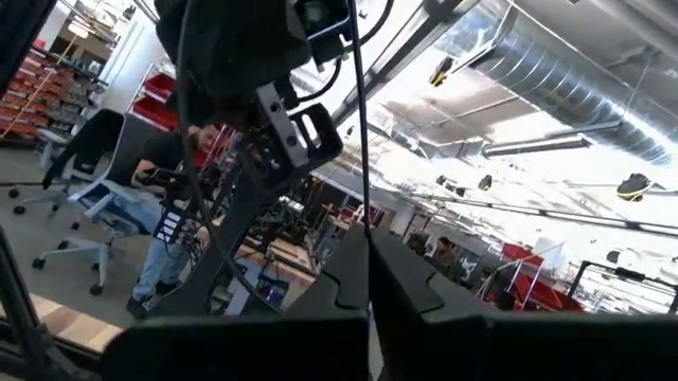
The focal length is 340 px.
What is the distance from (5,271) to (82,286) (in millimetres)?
2099

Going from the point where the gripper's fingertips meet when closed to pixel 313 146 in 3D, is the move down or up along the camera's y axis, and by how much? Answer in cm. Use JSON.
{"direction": "up", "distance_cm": 4.4}

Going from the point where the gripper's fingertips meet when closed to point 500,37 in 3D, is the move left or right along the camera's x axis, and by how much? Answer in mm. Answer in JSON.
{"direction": "right", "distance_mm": 1048}

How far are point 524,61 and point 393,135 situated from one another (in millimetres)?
2681

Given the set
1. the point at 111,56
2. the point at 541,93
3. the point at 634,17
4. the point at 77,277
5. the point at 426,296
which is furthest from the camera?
the point at 111,56

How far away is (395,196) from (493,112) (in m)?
1.70

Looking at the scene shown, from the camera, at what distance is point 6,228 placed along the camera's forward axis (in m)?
2.34

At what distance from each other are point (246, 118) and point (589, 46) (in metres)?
2.92

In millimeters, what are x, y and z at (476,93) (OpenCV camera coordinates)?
(1508, -1027, 3705)

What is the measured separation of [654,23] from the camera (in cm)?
183.9

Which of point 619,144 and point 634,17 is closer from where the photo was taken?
point 634,17

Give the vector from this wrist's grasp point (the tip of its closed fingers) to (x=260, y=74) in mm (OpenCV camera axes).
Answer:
(-52, -80, 75)

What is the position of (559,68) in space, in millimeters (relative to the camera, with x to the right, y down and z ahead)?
(1573, -847, 2394)

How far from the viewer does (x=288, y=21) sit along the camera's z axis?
0.17 meters

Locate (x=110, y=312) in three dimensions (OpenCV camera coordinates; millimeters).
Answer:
(-1341, 738, 1995)

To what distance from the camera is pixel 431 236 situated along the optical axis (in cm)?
471.5

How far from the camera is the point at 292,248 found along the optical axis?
2546mm

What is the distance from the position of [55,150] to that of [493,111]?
169.21 inches

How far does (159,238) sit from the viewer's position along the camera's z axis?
6.439 ft

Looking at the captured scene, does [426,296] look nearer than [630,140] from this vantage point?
Yes

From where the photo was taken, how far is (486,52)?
2.31m

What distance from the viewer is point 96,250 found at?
2.54 m

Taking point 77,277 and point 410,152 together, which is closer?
point 77,277

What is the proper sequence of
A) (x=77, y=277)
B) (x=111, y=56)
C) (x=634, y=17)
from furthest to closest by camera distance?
1. (x=111, y=56)
2. (x=77, y=277)
3. (x=634, y=17)

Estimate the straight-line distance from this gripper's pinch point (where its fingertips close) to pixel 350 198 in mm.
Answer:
4368

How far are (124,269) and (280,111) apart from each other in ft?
9.53

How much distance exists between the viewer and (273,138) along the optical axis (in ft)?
0.68
